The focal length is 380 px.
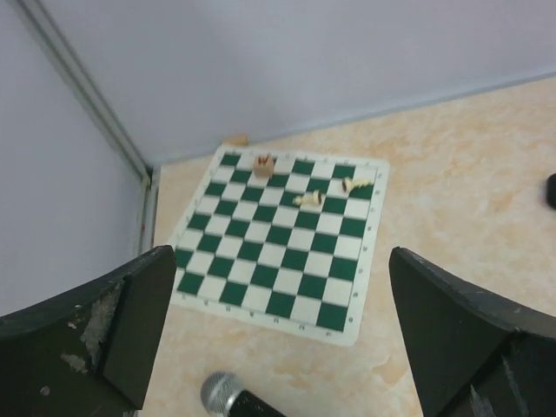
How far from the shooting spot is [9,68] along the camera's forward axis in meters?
0.476

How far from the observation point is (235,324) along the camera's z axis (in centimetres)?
52.8

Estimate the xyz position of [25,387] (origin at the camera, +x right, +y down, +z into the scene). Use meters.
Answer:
(-0.044, 0.031, 0.065)

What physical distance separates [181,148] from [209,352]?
42.6 centimetres

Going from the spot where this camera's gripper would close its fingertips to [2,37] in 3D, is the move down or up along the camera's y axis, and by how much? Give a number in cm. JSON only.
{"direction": "up", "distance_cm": 23.8}

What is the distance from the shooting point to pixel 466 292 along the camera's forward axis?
95 millimetres

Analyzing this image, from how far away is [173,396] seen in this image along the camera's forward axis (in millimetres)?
484

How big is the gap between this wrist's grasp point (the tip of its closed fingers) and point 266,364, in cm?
38.5

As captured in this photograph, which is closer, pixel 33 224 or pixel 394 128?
pixel 33 224

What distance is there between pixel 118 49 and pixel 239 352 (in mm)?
504

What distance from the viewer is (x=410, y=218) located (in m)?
0.579

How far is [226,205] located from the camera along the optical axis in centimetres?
66.6

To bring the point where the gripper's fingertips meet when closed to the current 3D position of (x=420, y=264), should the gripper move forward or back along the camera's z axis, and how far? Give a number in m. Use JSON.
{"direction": "back", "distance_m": 0.031}

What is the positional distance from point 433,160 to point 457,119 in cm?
11.5

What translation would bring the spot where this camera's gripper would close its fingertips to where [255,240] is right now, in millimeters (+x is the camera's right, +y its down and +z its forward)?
(-36, 32, 459)

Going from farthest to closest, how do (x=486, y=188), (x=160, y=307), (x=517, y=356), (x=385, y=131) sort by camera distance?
(x=385, y=131)
(x=486, y=188)
(x=160, y=307)
(x=517, y=356)

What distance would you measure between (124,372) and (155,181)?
689 millimetres

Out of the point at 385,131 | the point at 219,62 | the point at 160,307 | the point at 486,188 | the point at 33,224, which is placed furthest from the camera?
the point at 385,131

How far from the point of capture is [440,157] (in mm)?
640

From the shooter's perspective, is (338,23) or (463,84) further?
(463,84)

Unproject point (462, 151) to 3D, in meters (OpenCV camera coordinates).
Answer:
(0.316, -0.097, 0.640)

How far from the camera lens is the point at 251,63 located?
651 millimetres

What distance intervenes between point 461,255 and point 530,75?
1.474ft

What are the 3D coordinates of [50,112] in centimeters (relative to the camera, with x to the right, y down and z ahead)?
(-33.1, -14.0, 54.3)

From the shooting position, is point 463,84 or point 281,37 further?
point 463,84

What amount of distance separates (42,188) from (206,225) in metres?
0.250

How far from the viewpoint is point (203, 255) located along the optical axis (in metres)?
0.608
